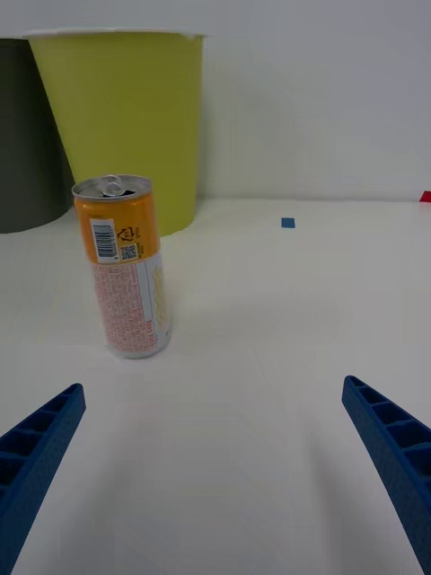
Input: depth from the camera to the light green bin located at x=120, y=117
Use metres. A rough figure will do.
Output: 0.38
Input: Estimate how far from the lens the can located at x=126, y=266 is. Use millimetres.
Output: 233
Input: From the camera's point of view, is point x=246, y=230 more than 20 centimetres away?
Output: yes
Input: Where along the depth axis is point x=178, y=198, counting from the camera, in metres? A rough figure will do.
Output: 0.47
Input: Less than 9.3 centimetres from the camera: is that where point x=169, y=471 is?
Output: no
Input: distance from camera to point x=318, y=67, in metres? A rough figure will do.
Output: 0.50
